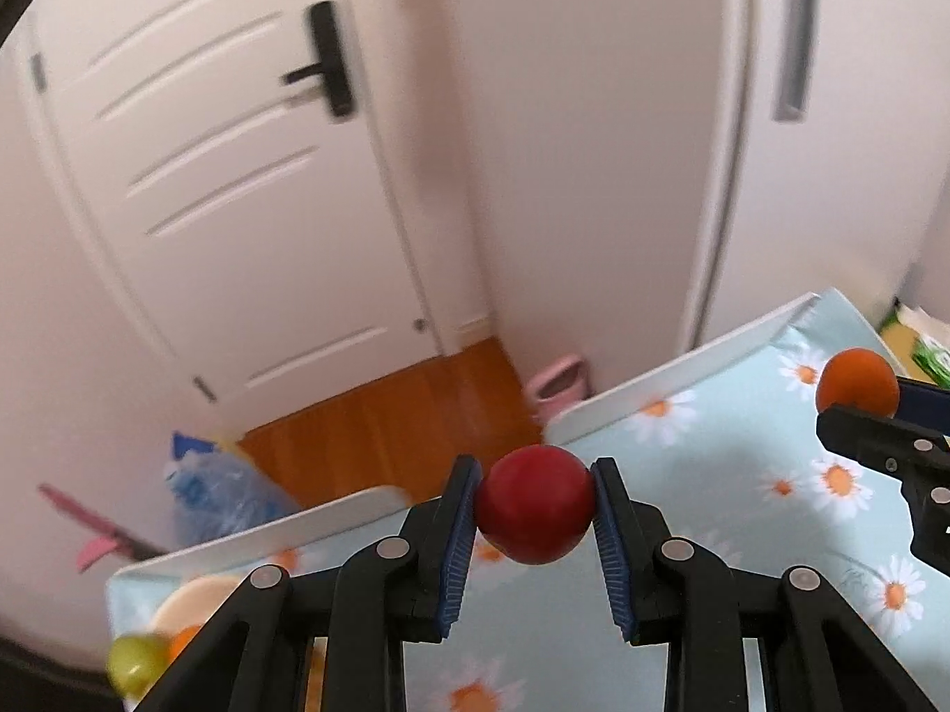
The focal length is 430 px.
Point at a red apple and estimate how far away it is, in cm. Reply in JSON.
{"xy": [533, 504], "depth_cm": 9.5}
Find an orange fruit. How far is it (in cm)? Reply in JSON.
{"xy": [859, 377], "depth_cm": 13.0}
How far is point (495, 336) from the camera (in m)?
1.42
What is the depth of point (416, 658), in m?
0.20
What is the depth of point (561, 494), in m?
0.10
